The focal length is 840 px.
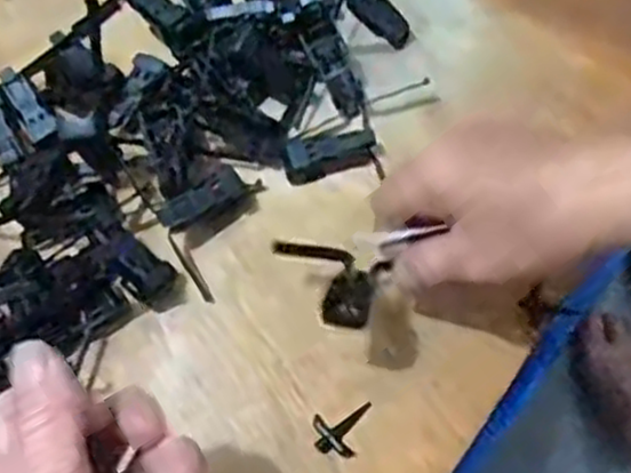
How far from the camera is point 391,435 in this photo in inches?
15.27

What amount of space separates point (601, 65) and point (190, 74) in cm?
22.2

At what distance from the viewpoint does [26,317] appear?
0.390 m

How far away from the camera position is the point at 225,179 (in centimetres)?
43.7

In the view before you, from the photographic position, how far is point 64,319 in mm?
396

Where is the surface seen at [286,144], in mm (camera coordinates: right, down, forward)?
(-15, -48, 440)

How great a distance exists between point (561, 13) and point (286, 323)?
0.236m

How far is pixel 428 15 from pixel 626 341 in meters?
0.354

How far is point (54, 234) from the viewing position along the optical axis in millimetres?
412

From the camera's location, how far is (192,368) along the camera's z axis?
0.404 meters

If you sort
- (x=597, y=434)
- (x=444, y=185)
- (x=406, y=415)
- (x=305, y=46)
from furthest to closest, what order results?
(x=597, y=434)
(x=305, y=46)
(x=406, y=415)
(x=444, y=185)

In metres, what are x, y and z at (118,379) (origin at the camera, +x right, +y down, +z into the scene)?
(-0.094, 0.068, 0.404)

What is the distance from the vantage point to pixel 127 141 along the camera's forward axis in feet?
1.439

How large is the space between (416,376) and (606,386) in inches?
13.78

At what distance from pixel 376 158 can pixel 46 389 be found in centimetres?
23.3

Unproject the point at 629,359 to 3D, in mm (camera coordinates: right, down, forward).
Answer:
(259, 101, 689)

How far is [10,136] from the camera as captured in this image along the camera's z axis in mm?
442

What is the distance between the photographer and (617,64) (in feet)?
1.494

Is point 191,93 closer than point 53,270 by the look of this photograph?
No

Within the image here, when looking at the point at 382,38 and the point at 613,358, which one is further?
the point at 613,358

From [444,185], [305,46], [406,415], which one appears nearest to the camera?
[444,185]

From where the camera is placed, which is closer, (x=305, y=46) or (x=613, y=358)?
(x=305, y=46)

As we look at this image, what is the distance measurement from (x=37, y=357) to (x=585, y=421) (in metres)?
0.524
